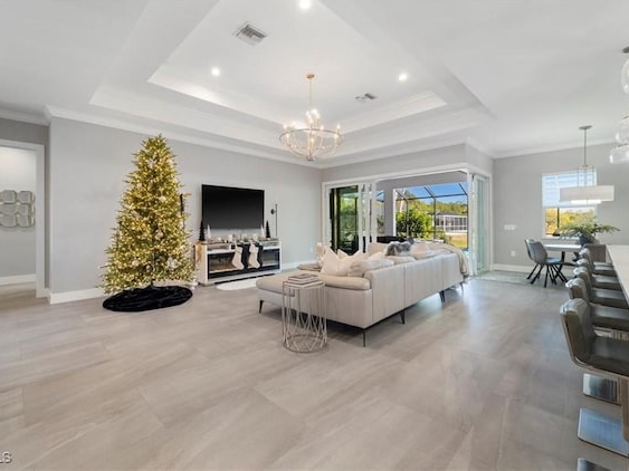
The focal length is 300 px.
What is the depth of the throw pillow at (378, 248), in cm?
520.3
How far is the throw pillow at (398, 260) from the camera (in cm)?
386.8
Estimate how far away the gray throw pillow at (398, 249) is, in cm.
432.6
